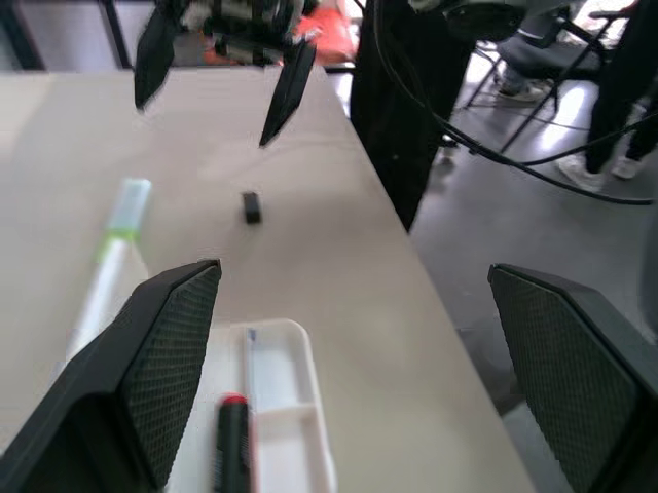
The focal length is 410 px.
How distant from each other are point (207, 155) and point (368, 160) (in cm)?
17.1

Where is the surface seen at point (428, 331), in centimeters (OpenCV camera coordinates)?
(7.0, 5.7, 27.9)

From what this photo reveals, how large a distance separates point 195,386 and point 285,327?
186mm

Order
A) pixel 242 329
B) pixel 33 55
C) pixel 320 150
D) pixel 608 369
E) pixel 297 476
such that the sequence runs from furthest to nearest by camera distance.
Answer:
pixel 33 55 > pixel 320 150 > pixel 242 329 > pixel 297 476 > pixel 608 369

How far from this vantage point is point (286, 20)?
26.9cm

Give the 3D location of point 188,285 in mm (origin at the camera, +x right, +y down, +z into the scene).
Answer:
(-28, 7, 81)

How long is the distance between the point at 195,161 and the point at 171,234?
11.2 centimetres

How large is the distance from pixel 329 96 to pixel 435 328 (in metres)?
0.379

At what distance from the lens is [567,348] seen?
0.234ft

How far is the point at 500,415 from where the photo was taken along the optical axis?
239 millimetres

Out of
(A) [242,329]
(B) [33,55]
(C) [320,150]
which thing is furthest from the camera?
(B) [33,55]

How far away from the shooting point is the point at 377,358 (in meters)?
0.260

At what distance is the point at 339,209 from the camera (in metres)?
0.374

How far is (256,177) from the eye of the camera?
0.403 metres

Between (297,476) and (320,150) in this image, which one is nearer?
(297,476)

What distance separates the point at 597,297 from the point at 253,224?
11.84 inches

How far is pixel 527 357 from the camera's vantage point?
0.085 metres

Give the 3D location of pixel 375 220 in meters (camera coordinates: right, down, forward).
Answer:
(0.044, -0.026, 0.366)

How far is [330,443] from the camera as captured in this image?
0.715 feet

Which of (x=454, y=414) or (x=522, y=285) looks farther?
(x=454, y=414)

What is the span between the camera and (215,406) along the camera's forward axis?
22.6 centimetres

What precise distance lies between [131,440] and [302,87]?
260 millimetres

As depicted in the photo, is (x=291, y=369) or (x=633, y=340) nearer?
(x=633, y=340)
